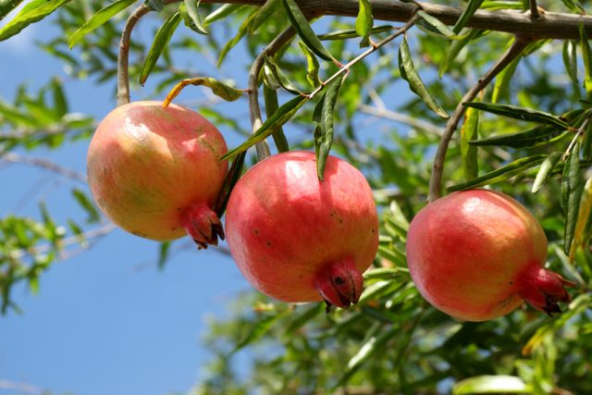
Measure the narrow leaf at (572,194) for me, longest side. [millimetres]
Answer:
Estimated 65 millimetres.
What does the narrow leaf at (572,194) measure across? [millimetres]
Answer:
About 11 millimetres across.
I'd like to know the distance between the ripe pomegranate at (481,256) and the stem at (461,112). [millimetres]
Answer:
Approximately 124 millimetres.
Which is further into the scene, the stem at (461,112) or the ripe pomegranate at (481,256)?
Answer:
The stem sits farther back.
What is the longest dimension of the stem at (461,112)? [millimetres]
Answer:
Probably 122 millimetres.
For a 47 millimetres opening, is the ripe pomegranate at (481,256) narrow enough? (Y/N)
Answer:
N.
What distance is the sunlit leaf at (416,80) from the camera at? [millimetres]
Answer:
The depth is 597 millimetres.
